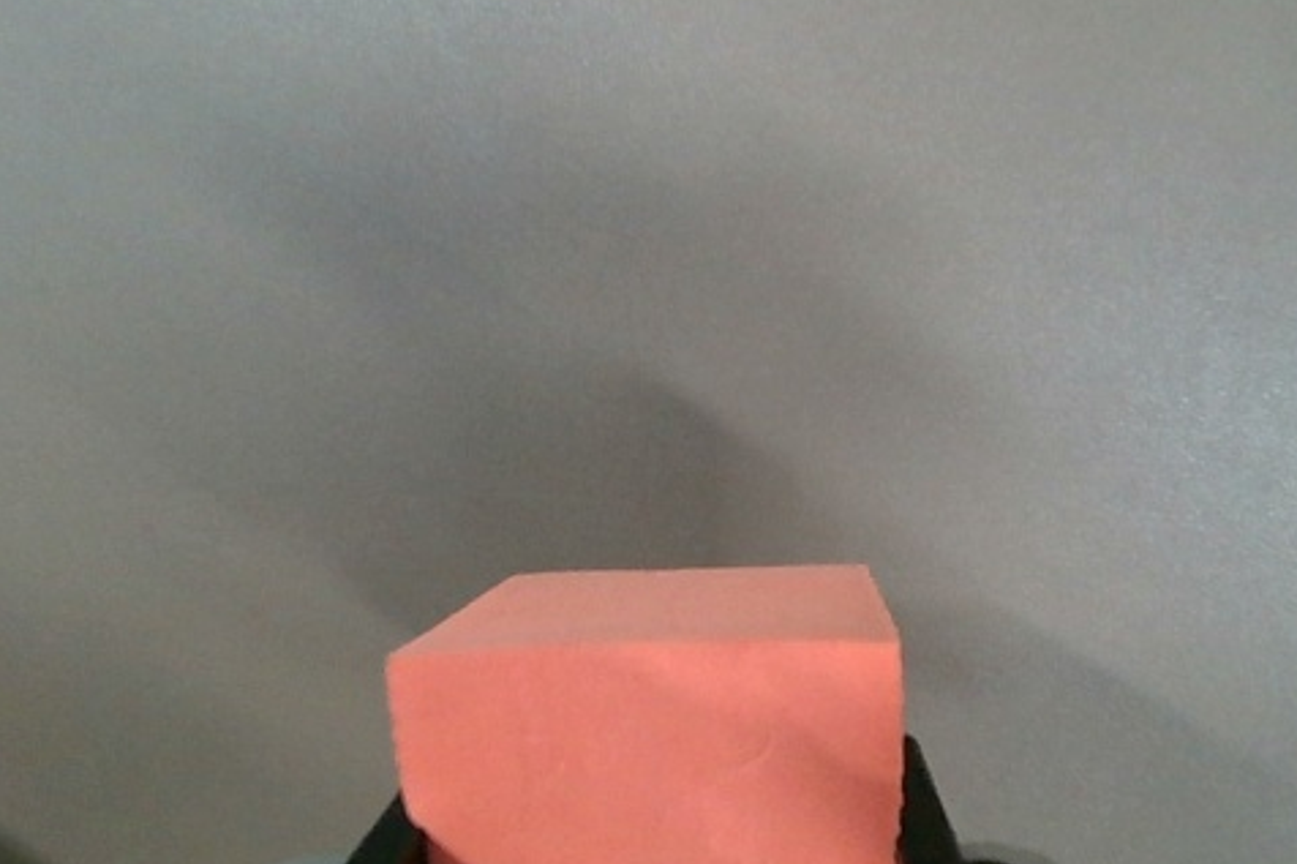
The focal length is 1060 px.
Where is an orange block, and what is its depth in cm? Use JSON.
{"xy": [649, 761], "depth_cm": 12.1}
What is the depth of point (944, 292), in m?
0.229
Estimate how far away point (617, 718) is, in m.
0.121
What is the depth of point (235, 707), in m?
0.264
